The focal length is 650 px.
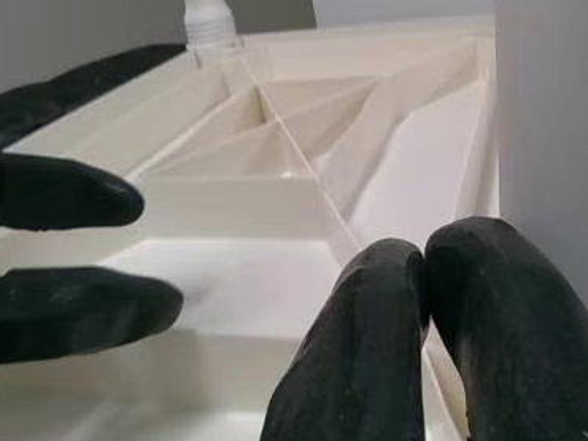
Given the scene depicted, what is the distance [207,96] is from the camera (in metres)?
0.456

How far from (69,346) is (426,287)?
0.131 meters

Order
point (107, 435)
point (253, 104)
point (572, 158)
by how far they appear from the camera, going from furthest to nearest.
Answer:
point (253, 104)
point (107, 435)
point (572, 158)

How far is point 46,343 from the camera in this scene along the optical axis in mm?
187

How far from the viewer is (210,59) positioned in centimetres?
51.0

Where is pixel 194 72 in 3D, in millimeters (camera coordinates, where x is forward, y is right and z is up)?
(479, -72, 108)

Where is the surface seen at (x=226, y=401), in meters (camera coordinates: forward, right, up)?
(0.218, -0.022, -0.060)

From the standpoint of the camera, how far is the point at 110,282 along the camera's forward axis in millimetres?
195

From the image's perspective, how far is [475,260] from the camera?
0.079 metres

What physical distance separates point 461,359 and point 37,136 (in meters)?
0.306

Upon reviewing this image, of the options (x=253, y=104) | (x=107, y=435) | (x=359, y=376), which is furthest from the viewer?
(x=253, y=104)

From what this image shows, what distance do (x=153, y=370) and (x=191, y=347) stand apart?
0.051 ft

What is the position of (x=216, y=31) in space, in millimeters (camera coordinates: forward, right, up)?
(536, -63, 156)

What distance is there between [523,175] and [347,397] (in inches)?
2.06

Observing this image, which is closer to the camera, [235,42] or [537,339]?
[537,339]

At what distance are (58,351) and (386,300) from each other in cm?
14.0

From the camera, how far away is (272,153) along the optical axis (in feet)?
1.130

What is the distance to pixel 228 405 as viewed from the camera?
21.8 centimetres

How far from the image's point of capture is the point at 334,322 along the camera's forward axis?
7.3 centimetres

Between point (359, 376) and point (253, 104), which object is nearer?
point (359, 376)

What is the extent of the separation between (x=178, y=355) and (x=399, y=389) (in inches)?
6.67

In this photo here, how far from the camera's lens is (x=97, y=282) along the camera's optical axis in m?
0.193

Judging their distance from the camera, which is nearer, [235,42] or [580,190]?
[580,190]
